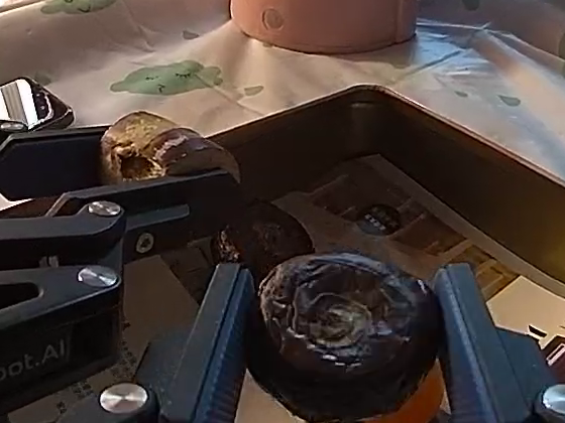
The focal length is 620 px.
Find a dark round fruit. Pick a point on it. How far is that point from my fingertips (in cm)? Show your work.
Where the fingertips would meet: at (343, 290), depth ≈ 12.9 cm
Dark round fruit: at (344, 332), depth ≈ 10.6 cm
Forward = object depth − fingertip depth = 10.6 − 12.9 = -2.3 cm
Right of the fingertips ≈ 0.0 cm
Down from the fingertips ≈ 0.1 cm
Total distance = √(forward² + right² + down²) = √((-2.3)² + 0.0² + 0.1²) = 2.3 cm
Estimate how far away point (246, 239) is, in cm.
21.0
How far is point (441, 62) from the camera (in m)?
0.400
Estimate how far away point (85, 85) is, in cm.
37.0
